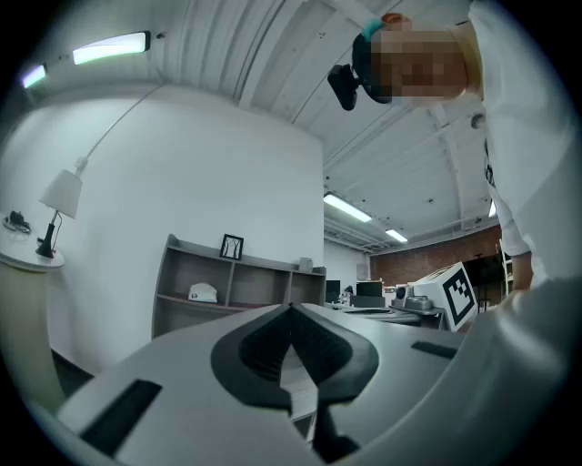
**Question:** what is distance of the spot at [372, 127] to the camera
A: 7.7 feet
B: 4.4 feet
**Answer:** B

**Question:** Compute the depth of the spot at [418, 244] in camera coordinates.
A: 20.6 feet
B: 13.4 feet
**Answer:** B

**Question:** depth of the spot at [295, 153]
A: 4.2 feet
B: 7.1 feet
**Answer:** A

**Question:** Estimate the distance that separates the spot at [304, 270] and the spot at [333, 265].
A: 13.6 feet
B: 6.6 feet
**Answer:** A

**Question:** From this vantage point, how far off is the spot at [297, 117]?
A: 4.6 feet
B: 2.4 feet
**Answer:** A

**Question:** The spot at [217, 124] — depth?
A: 1.9 feet
B: 3.0 feet
**Answer:** B

**Question:** Let me know whether the spot at [304, 270] is farther from the camera than 4 feet.
A: No
B: Yes
**Answer:** A

